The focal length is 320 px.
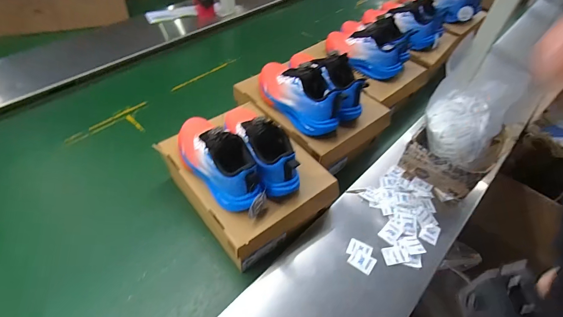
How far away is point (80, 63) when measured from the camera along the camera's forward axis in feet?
3.771

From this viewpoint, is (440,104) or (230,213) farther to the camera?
(440,104)

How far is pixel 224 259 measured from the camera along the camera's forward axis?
2.087 feet

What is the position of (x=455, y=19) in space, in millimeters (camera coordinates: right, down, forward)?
(577, -460, 1051)

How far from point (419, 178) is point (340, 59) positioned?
337 millimetres

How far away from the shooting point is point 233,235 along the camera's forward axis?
541mm

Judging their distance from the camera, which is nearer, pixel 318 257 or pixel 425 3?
pixel 318 257

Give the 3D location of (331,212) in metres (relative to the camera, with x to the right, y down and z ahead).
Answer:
(0.107, 0.115, 0.681)

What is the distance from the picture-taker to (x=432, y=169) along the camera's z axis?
28.37 inches

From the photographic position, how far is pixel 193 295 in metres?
0.582

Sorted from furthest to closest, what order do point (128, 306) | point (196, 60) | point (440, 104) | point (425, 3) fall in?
point (196, 60), point (425, 3), point (440, 104), point (128, 306)

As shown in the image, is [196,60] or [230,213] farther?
[196,60]

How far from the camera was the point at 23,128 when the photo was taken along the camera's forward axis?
31.89 inches

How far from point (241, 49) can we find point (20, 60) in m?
0.714

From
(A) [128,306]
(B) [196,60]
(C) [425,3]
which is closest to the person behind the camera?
(A) [128,306]

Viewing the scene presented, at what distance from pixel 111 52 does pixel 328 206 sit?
3.397 feet

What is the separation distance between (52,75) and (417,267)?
1.265 metres

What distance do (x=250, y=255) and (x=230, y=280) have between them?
0.071m

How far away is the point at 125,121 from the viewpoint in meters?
0.858

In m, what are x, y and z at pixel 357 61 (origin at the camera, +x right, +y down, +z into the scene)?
(0.214, -0.273, 0.893)

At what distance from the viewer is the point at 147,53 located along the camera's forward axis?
3.427 ft

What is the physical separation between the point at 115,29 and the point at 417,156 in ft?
3.855

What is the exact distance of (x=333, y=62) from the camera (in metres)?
0.700
